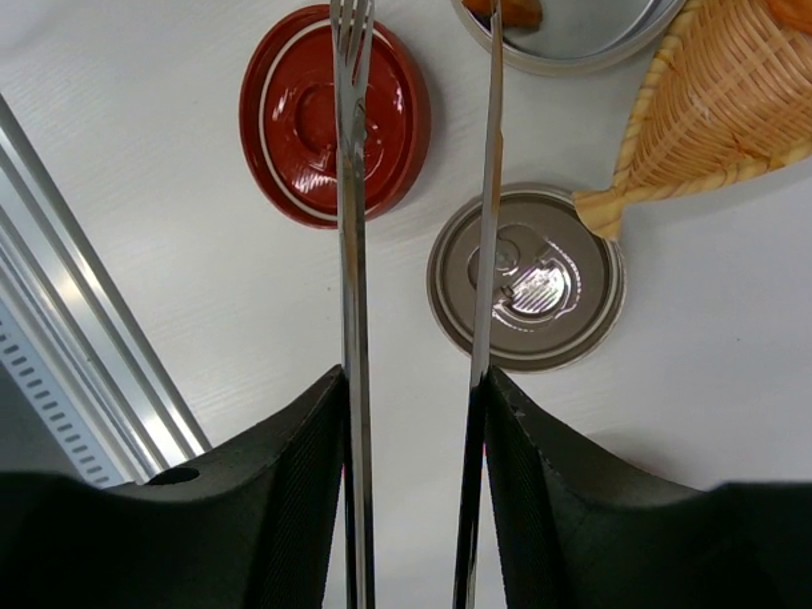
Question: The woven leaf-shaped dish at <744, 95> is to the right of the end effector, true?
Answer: yes

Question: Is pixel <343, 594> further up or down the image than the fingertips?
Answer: down

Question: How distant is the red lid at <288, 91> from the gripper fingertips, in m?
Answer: 0.220 metres

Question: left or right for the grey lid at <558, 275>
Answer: right

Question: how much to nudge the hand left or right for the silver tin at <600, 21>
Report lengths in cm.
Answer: right by 9.4 centimetres

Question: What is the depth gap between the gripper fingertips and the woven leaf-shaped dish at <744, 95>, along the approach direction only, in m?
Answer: 0.170 metres

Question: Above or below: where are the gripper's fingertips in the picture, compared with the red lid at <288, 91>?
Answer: below

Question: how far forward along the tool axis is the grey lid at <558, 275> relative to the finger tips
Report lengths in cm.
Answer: 13.4 centimetres

